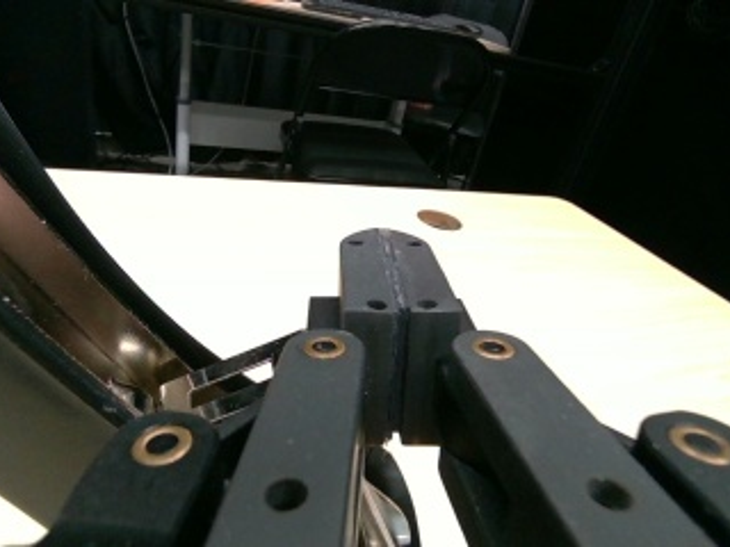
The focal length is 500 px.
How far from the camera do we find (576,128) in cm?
145.9

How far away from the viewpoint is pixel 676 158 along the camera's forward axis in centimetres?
125.2

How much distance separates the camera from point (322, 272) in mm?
395

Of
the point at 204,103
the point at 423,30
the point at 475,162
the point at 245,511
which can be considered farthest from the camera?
the point at 204,103

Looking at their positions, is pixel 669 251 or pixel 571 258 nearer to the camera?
pixel 571 258

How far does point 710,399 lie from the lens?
0.359 m

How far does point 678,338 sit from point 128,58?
6.626ft

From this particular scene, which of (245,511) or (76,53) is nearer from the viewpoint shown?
(245,511)

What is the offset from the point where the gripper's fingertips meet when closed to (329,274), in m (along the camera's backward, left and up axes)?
(-0.281, 0.034, 0.007)

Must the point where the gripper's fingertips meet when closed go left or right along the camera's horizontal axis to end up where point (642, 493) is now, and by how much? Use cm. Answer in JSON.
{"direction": "right", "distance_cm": 2.2}

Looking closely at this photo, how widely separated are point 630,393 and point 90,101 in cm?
155.5

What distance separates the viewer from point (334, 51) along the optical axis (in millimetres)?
1120

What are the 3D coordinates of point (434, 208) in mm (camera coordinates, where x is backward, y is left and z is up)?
(-568, -78, 74)

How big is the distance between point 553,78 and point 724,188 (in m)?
0.494

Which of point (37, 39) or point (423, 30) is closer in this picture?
point (423, 30)

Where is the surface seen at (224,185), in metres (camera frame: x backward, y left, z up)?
(-0.497, 0.143, 0.089)

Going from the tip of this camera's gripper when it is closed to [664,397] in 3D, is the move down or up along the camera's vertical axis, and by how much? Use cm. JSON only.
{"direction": "down", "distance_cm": 7.9}

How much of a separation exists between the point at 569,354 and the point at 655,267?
10.34 inches

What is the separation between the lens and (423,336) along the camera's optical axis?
86 millimetres

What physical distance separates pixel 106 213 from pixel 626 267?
51.5 cm

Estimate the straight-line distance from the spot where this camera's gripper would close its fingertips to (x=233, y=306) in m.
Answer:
0.239

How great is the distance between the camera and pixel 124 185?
1.477ft

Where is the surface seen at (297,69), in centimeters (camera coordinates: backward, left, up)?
(-201.4, 27.8, 83.6)

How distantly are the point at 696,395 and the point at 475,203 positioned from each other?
0.322m

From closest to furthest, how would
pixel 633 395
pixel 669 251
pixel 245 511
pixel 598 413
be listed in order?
pixel 245 511
pixel 598 413
pixel 633 395
pixel 669 251

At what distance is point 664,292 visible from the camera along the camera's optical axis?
506 mm

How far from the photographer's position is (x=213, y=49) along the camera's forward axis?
1930mm
